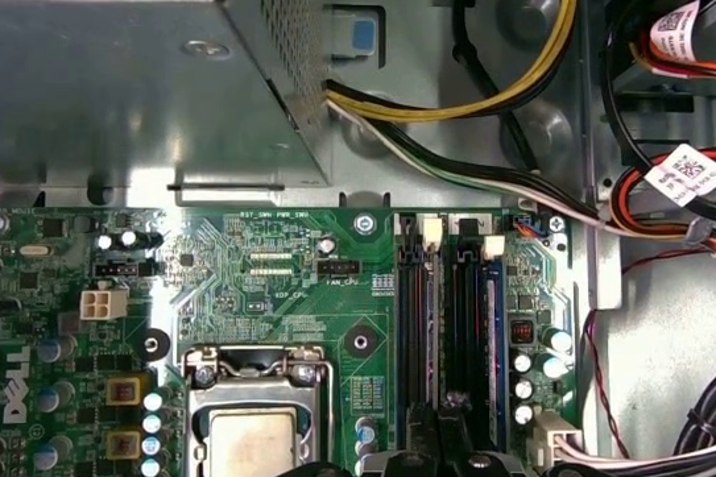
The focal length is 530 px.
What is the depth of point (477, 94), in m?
0.21
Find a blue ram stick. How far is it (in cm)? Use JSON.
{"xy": [495, 327], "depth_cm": 17.9}
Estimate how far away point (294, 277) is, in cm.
19.2
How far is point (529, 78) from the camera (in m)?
0.16
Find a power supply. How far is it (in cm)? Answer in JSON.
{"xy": [114, 21], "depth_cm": 5.9}
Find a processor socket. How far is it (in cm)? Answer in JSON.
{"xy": [255, 436], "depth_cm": 18.1}
